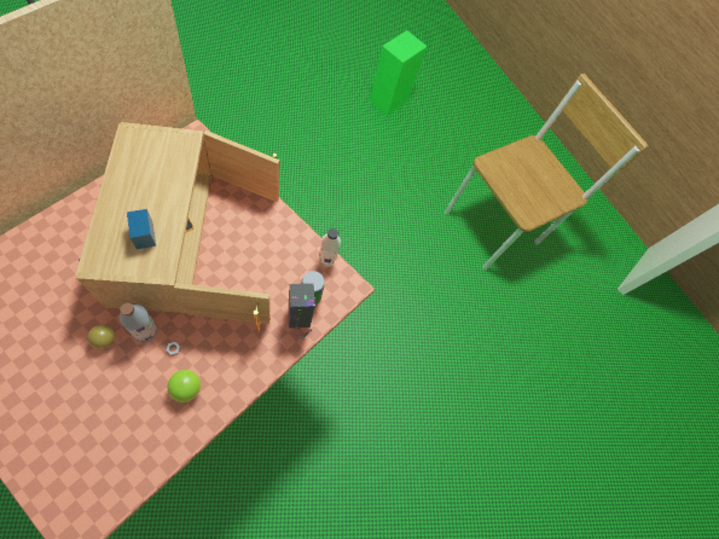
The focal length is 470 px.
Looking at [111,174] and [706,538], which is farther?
[706,538]

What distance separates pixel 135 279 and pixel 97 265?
0.102 metres

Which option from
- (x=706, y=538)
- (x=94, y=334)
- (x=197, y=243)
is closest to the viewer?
(x=94, y=334)

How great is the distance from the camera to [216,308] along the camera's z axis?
4.147ft

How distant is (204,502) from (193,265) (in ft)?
3.564

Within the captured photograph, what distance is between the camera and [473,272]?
99.49 inches

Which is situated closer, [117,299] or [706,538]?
[117,299]

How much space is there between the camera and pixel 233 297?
3.875 ft

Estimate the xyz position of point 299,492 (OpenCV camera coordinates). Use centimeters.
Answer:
(-25.3, 93.7, 194.4)

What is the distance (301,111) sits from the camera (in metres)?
2.801

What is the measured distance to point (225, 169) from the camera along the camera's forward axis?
1.473 metres

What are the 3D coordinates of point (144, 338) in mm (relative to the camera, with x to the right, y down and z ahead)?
(-586, 189, 1259)

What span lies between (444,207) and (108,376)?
1.957 meters

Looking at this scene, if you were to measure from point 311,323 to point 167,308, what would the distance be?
0.405 metres

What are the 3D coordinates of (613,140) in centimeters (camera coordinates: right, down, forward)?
(108.0, -54.7, 202.4)

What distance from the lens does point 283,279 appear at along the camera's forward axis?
1.423 meters

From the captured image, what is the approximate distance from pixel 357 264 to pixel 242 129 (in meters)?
1.042

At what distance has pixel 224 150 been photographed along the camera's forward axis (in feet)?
4.544

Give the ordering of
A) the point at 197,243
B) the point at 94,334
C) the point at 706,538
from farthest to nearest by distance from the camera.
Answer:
1. the point at 706,538
2. the point at 197,243
3. the point at 94,334

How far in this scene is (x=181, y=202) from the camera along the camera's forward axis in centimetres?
124.6

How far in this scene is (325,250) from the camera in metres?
1.373

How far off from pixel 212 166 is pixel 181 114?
0.263 m
